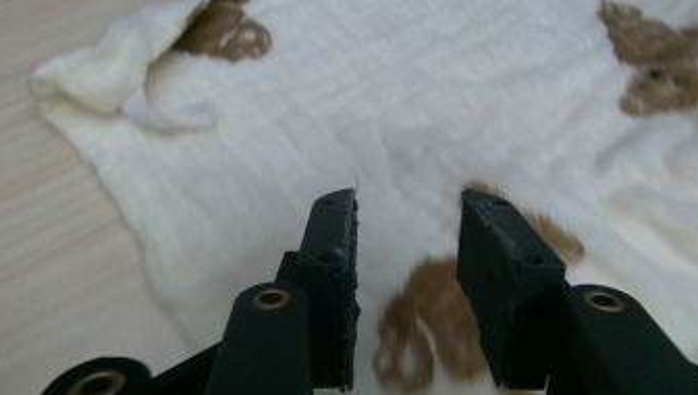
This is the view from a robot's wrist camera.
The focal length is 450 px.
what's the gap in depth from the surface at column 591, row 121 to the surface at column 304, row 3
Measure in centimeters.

~3.0 centimetres

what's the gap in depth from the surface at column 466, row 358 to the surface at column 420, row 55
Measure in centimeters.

~6.3 centimetres

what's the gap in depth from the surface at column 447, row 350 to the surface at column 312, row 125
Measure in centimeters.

~4.1 centimetres

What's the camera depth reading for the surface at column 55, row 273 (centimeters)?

~14.1 centimetres

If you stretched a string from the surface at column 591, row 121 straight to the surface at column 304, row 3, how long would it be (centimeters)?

~13.6 centimetres

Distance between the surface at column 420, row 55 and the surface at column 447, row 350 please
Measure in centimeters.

~12.4 centimetres

